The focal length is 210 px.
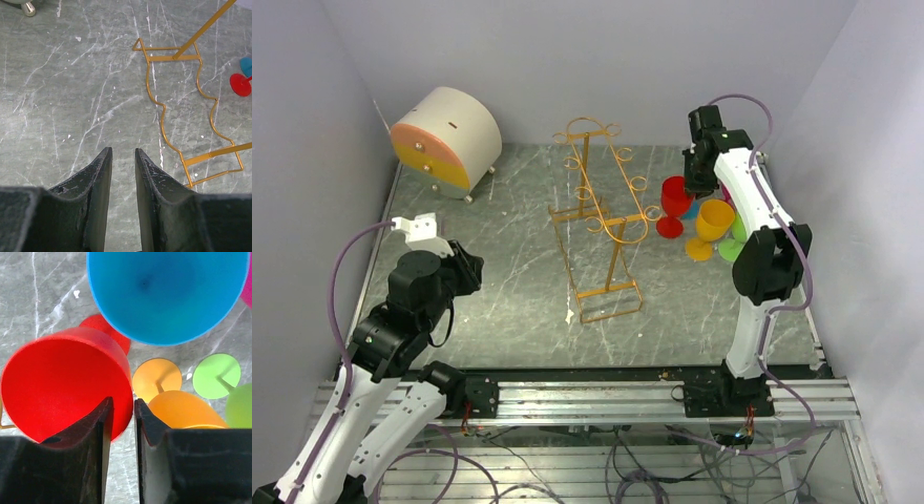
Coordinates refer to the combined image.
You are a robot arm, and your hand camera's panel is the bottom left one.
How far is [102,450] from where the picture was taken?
0.330 ft

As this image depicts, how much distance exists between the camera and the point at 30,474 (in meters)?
0.037

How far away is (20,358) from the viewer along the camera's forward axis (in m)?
0.138

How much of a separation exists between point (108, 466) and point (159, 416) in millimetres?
243

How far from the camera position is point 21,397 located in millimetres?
148

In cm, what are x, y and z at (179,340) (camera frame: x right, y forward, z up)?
(3.2, 12.0, 2.2)

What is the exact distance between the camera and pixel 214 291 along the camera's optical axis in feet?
0.425

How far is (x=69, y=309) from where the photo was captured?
267 millimetres

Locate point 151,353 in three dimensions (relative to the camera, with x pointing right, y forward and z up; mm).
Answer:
(37, 294, 35)

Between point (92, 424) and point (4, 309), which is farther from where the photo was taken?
point (4, 309)

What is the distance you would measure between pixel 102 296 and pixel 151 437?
82mm

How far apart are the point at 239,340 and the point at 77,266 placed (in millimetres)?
242

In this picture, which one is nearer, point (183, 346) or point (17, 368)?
point (17, 368)

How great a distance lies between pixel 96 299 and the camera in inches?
4.27

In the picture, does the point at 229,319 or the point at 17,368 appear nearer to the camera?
the point at 17,368

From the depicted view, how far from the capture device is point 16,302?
26.1 centimetres
